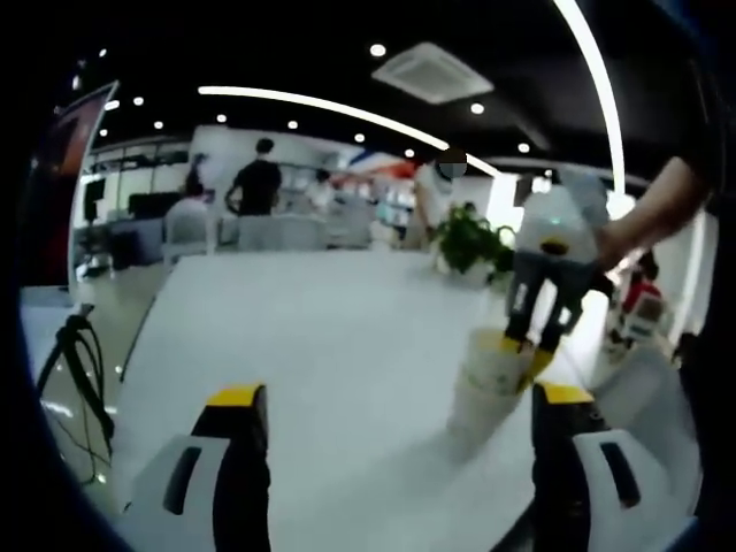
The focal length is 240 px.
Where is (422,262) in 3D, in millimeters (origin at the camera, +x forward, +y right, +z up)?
(1306, 156, 111)

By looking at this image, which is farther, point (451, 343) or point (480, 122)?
point (480, 122)

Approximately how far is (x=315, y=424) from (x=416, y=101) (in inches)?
167.43

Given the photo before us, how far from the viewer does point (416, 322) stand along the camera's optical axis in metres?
0.572

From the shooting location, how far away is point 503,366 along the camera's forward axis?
0.656 ft

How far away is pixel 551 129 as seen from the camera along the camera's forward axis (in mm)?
2714

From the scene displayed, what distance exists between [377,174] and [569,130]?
428.2 cm

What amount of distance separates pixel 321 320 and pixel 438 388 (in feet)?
0.941

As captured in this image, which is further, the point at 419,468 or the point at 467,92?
the point at 467,92

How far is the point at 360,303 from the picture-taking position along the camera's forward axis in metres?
0.636

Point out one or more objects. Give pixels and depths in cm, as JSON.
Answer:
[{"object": "potted plant", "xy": [472, 242], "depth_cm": 87.6}, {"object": "white table", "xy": [322, 334], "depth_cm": 45.5}]

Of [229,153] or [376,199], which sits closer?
[229,153]

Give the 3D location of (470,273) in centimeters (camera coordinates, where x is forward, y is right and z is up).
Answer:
(94.1, 30.7, 4.1)

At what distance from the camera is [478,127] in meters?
3.529

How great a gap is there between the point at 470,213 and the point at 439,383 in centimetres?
77.8

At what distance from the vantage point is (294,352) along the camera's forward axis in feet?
1.240

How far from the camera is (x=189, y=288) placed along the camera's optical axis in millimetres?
515

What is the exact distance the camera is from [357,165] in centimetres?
509.5
